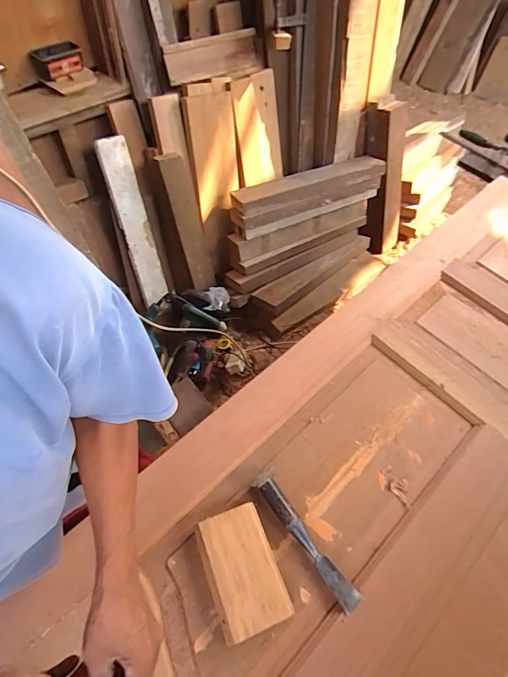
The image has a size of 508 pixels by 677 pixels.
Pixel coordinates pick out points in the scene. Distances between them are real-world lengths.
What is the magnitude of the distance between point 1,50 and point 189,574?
1459 millimetres

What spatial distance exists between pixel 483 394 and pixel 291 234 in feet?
3.571

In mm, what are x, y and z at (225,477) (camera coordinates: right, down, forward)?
(-52, 249, 719)

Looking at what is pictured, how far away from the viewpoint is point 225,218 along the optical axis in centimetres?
167.8

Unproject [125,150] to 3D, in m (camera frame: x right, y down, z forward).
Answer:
(-0.445, -0.651, 1.396)

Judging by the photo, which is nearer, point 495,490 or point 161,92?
point 495,490

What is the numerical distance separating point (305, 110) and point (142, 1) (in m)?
0.682

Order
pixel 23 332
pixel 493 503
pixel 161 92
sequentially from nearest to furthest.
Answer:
pixel 23 332 → pixel 493 503 → pixel 161 92

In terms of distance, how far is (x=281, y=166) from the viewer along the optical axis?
5.560 feet

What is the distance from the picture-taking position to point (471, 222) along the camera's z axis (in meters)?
1.114

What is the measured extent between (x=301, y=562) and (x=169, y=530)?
0.731ft

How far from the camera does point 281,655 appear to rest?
0.587 metres

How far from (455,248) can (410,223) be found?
1136mm

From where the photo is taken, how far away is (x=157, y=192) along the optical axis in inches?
59.39

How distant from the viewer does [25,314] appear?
228 millimetres

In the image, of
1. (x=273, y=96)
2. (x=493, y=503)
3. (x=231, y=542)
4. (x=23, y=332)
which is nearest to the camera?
(x=23, y=332)

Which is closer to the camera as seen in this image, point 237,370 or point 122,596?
point 122,596

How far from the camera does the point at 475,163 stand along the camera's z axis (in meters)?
1.339

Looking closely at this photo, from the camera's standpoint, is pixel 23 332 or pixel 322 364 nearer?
pixel 23 332

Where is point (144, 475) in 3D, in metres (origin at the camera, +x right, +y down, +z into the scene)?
(-0.191, 0.238, 0.699)

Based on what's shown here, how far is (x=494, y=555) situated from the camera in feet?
2.218

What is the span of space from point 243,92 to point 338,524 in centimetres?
149.1

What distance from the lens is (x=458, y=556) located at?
26.48 inches
